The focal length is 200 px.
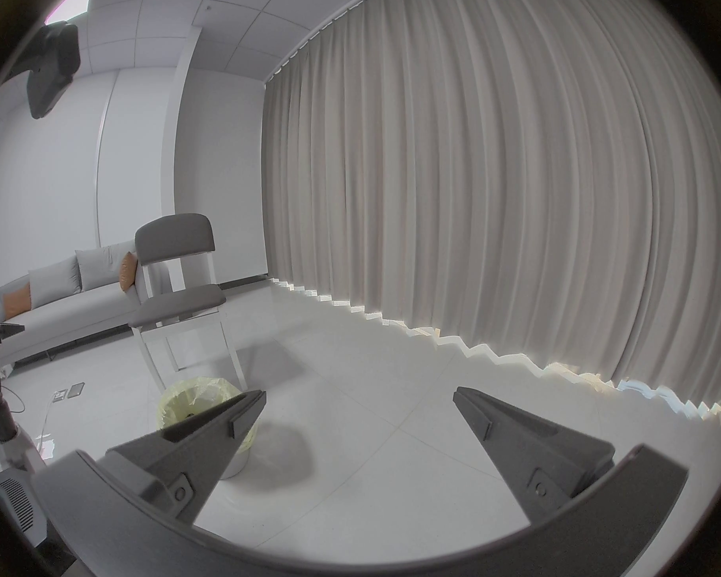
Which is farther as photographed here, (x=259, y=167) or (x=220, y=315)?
(x=259, y=167)

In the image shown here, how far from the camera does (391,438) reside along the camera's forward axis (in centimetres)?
59.8

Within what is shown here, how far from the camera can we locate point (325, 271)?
190.6 cm

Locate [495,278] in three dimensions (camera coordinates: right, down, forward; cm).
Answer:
(68.1, -5.0, 92.3)

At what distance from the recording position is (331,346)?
3.855 feet

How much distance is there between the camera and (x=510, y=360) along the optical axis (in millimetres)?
933

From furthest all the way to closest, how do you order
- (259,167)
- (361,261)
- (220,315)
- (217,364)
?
1. (259,167)
2. (361,261)
3. (217,364)
4. (220,315)

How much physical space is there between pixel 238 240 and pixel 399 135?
223.1 centimetres

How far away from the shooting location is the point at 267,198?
2372 mm

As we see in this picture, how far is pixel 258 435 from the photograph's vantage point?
588mm

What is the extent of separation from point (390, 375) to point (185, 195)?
274.1 cm

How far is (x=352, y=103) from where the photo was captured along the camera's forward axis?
4.071ft

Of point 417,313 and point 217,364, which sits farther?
point 417,313

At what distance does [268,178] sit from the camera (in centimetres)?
226.9

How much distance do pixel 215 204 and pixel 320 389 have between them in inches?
97.29

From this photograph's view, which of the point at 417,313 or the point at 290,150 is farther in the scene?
the point at 290,150

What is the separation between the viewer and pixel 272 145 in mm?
2092

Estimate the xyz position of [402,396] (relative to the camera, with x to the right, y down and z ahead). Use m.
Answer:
(0.176, 0.452, 0.790)

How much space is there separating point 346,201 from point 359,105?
0.781 metres

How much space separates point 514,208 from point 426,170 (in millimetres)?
522

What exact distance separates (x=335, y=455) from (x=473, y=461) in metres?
0.445

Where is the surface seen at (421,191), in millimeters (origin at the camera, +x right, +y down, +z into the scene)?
(346, -554, 1080)

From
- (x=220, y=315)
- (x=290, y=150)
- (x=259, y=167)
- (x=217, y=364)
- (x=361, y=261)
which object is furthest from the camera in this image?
(x=259, y=167)
